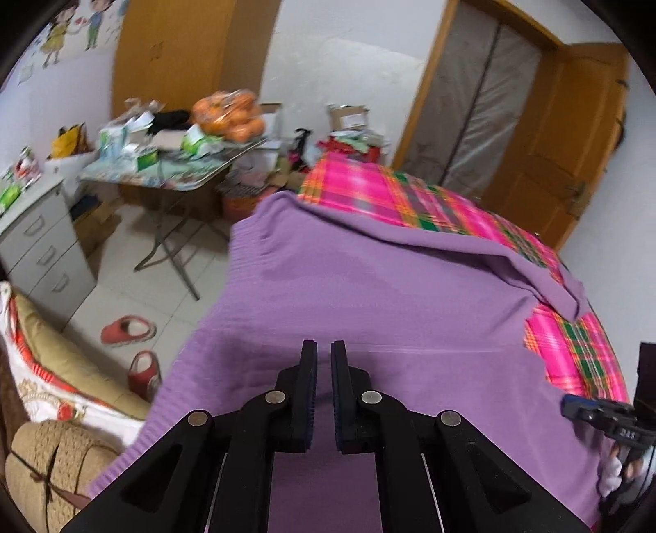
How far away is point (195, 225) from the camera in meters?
1.292

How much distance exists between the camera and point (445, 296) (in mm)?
222

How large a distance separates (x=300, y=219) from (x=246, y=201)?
120.6cm

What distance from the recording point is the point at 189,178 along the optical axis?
56.1 cm

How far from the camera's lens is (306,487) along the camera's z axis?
0.098 meters

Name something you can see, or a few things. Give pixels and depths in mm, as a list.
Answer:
- cluttered folding table (164, 181): 532 mm

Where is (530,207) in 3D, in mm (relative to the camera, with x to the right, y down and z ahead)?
(1162, -429, 1049)

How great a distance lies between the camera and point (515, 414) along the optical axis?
139 millimetres

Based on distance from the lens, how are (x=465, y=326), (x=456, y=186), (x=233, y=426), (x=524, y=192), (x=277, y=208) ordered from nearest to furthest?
(x=233, y=426), (x=465, y=326), (x=277, y=208), (x=524, y=192), (x=456, y=186)

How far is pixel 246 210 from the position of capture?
1.347 m

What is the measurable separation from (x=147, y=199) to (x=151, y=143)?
35.5 cm

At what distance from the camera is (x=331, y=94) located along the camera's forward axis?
1.236 m

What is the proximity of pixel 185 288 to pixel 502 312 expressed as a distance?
112.0cm

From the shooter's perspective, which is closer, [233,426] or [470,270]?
[233,426]

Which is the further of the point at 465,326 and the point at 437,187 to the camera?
the point at 437,187

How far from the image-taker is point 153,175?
1.782ft

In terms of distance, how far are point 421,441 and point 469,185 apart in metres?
2.140

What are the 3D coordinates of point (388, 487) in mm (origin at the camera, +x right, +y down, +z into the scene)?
(14, 47, 43)
